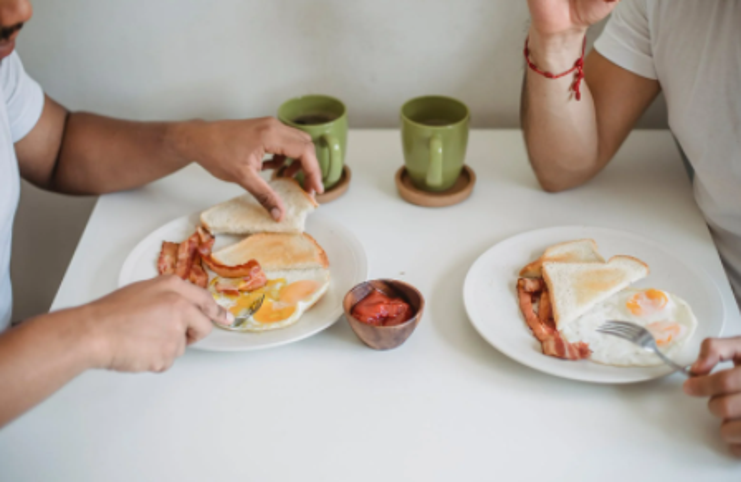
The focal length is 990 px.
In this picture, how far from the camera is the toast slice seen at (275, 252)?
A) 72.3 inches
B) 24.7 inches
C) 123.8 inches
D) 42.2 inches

D

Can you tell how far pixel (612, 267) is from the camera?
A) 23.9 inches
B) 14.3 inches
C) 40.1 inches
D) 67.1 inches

C

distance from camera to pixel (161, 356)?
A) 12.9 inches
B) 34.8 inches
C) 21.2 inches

B

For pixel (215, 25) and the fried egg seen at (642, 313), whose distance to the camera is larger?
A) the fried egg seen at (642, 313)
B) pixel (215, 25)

B

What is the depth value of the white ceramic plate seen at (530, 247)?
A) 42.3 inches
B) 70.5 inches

A

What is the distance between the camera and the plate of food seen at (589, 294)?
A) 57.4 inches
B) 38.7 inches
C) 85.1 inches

B

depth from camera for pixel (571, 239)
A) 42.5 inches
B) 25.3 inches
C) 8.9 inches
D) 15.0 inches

A

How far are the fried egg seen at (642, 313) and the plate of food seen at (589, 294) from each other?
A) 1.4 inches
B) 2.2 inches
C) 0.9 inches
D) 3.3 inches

B

